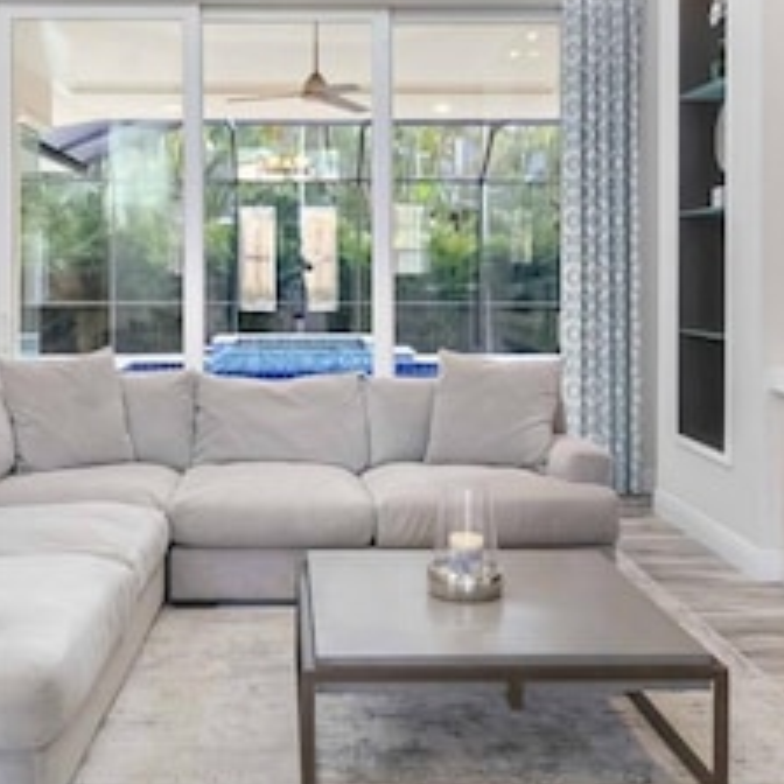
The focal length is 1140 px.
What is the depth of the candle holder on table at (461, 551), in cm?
293.6
